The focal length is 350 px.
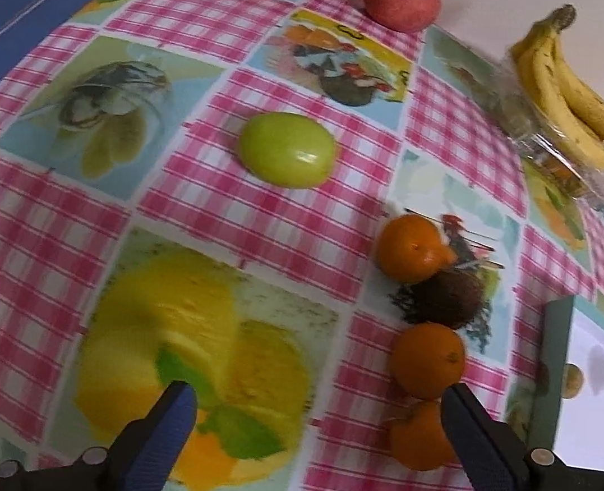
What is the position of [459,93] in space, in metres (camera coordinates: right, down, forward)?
(0.148, -0.151, 0.286)

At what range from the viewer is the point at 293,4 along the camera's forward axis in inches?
10.36

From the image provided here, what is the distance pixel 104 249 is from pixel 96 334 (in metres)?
0.040

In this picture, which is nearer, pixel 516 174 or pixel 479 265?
pixel 479 265

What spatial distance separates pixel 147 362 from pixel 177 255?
0.168 ft

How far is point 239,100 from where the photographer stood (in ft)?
0.653

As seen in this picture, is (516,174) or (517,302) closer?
(517,302)

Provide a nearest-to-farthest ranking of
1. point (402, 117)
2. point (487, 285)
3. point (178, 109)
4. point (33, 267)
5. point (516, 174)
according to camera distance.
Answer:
point (33, 267) → point (178, 109) → point (487, 285) → point (402, 117) → point (516, 174)

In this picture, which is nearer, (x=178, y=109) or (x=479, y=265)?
(x=178, y=109)

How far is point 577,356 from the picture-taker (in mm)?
213

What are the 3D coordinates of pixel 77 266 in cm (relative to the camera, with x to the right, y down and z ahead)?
(-10.6, 0.7, 13.8)

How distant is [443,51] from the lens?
0.316m

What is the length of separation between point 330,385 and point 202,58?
0.715 feet

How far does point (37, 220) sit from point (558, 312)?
1.101ft

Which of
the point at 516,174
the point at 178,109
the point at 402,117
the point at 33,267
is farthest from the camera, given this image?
the point at 516,174

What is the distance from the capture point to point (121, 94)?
0.586ft

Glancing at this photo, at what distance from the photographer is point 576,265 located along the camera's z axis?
0.246 m

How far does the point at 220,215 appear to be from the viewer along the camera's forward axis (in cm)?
16.9

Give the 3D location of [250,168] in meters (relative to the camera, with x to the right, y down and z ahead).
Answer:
(-0.026, -0.039, 0.168)

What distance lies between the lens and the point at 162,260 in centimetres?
15.2

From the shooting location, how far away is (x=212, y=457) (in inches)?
4.97

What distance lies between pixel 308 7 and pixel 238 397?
0.322 m

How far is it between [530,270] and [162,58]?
0.309 metres
